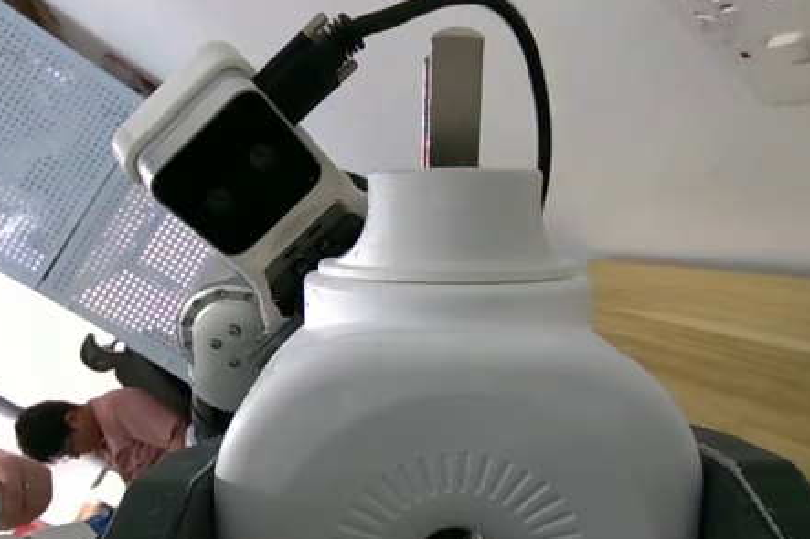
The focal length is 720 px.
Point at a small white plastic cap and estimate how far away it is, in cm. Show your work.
Location: (441, 225)
Endpoints: (447, 169), (447, 282)
Apparent span = 282 - 169 = 113 px
Real span ~ 1.3 cm
Distance from the camera = focal length * real span / apparent span = 720 * 1.3 / 113 = 8.3 cm
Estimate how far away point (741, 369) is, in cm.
48.2
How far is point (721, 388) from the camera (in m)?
0.487
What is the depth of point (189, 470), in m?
0.084
